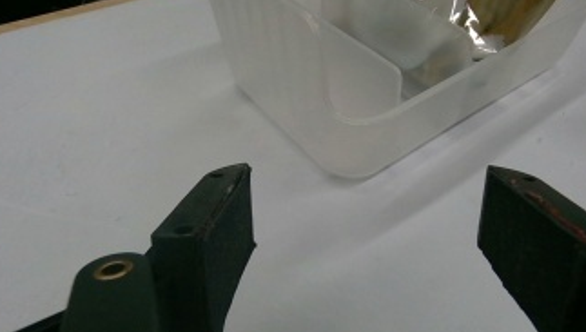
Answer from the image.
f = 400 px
Prompt: How far is the surface at (365, 84) from me, looking through this camera? (Unit: cm) No need to be exact. Return JSON.
Response: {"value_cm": 20}

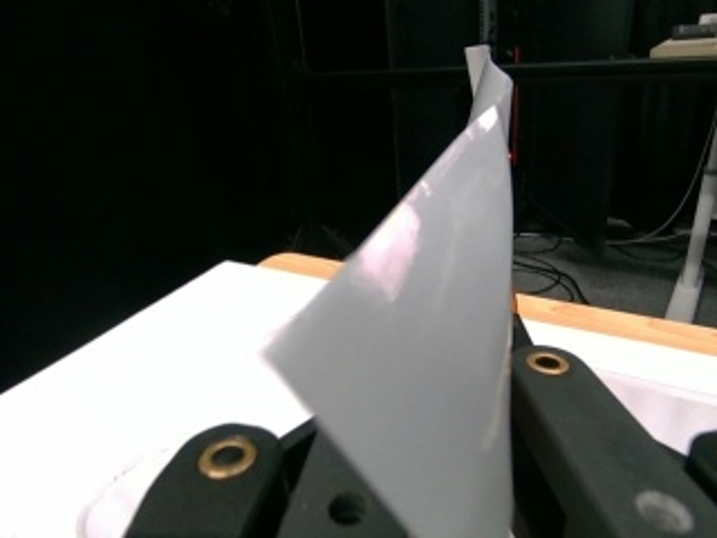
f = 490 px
Prompt: How far is the surface at (225, 265) from me, looking through this camera? (Unit: cm) No need to be exact. Return JSON.
Response: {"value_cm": 53}

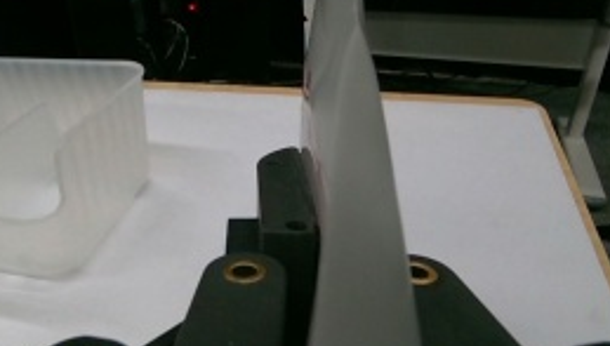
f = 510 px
Prompt: How far is the surface at (524, 62) from me, looking through this camera? (Unit: cm) No need to be exact. Return JSON.
Response: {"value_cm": 169}

